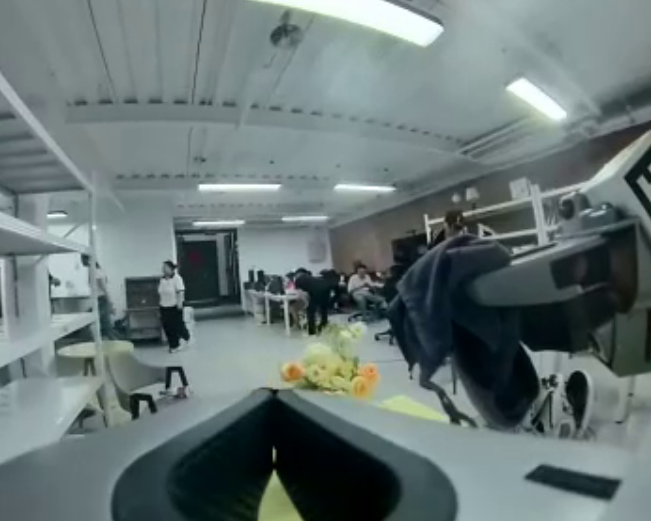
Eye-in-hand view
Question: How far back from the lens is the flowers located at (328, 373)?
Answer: about 564 millimetres

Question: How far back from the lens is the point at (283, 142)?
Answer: about 3471 millimetres

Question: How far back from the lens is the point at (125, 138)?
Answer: about 2573 millimetres

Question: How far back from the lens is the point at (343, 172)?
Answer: about 4831 millimetres

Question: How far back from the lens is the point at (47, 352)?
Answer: about 1338 millimetres

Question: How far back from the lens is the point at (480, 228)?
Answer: about 4336 millimetres

